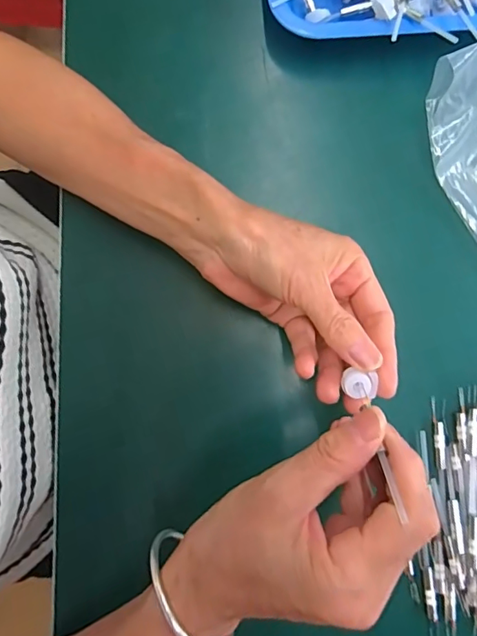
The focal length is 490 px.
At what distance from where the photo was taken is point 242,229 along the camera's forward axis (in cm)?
26.0

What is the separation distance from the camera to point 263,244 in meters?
0.257

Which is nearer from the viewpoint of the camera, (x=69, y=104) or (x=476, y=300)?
(x=69, y=104)

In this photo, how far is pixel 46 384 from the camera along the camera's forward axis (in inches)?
13.79

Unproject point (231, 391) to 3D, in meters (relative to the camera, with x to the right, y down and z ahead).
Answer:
(-0.004, 0.046, 0.334)

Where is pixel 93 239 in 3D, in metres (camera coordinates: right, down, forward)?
(-0.098, -0.056, 0.335)

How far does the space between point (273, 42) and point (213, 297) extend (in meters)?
0.194

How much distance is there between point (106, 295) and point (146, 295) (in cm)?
2.8

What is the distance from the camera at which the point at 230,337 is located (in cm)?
33.4

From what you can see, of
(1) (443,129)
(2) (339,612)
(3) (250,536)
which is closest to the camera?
(2) (339,612)

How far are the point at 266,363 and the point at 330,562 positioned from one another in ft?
0.472

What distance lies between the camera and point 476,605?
0.315m

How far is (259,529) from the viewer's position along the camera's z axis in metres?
0.221

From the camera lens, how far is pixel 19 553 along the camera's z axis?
0.411 meters

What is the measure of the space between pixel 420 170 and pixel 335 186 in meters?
0.060

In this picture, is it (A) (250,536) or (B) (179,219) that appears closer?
(A) (250,536)

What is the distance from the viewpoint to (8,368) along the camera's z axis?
0.956ft

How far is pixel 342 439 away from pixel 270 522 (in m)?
0.046

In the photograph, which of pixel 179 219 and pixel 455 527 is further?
pixel 455 527

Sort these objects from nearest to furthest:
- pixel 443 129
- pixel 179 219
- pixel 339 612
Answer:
pixel 339 612 → pixel 179 219 → pixel 443 129

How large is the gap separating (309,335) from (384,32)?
0.723ft

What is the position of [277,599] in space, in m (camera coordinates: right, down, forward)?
(0.017, 0.112, 0.218)

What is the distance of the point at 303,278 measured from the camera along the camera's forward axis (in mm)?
256
